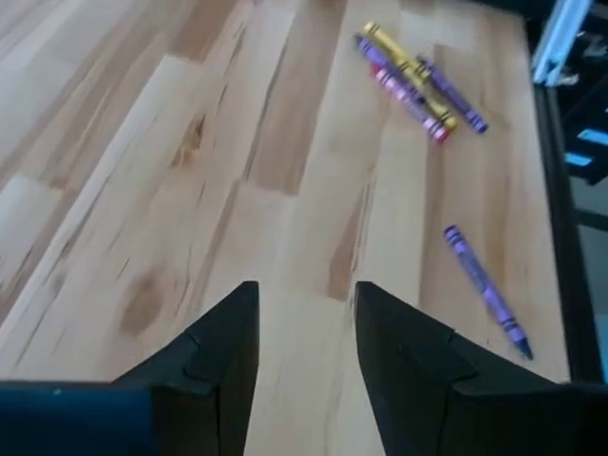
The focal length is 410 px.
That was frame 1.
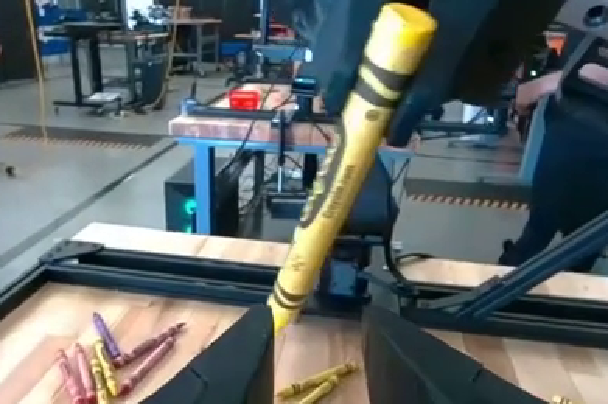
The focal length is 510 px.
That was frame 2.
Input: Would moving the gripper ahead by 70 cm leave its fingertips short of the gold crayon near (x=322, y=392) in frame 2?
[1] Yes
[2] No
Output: 2
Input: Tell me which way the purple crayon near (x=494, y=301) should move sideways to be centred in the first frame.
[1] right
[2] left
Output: 2
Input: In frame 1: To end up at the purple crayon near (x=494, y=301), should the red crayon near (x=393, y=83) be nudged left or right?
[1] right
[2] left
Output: 1
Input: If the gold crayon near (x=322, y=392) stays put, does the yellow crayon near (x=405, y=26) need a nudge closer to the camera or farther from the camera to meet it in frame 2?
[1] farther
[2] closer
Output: 1
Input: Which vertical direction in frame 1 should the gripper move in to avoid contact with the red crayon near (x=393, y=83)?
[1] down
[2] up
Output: 1
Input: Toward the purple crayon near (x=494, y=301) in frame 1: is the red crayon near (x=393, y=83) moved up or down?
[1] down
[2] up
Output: 1
